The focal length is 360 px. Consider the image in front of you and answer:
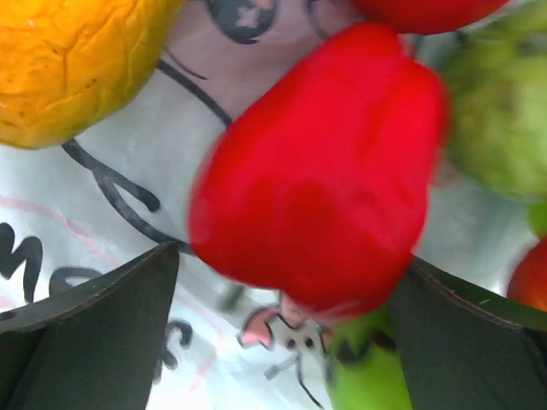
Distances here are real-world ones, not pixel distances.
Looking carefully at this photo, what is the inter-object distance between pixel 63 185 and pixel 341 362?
0.125 metres

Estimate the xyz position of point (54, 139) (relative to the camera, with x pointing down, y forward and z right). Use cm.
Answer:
(-1.6, 9.0, -5.4)

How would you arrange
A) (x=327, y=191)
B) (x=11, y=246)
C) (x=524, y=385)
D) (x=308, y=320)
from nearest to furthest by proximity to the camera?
(x=524, y=385), (x=327, y=191), (x=11, y=246), (x=308, y=320)

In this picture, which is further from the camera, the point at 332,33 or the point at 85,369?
the point at 332,33

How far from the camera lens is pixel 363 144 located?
0.102 meters

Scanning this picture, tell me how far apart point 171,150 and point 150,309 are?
2.25 inches

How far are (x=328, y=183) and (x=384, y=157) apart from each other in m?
0.019

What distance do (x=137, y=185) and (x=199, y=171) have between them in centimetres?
2.3

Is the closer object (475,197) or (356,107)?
(356,107)

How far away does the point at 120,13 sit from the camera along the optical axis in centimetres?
7.9

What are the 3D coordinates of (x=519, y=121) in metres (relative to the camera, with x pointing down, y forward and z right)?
(-0.024, 0.103, 0.071)

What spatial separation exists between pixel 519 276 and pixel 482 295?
2.74 inches

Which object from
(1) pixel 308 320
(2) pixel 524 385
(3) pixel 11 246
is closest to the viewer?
(2) pixel 524 385

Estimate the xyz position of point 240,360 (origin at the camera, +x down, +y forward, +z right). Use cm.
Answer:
(7.3, 16.9, -1.5)

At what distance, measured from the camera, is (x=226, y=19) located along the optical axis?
124mm

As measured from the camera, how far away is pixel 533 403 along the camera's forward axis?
0.199 ft

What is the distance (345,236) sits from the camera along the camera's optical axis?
0.103 meters

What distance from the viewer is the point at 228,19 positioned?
0.124 meters

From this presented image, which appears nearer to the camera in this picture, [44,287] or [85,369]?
[85,369]

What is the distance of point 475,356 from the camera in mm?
75

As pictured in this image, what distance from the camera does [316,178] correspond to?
10.0 cm

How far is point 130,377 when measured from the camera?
103 mm

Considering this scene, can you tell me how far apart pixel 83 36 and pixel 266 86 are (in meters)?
0.071
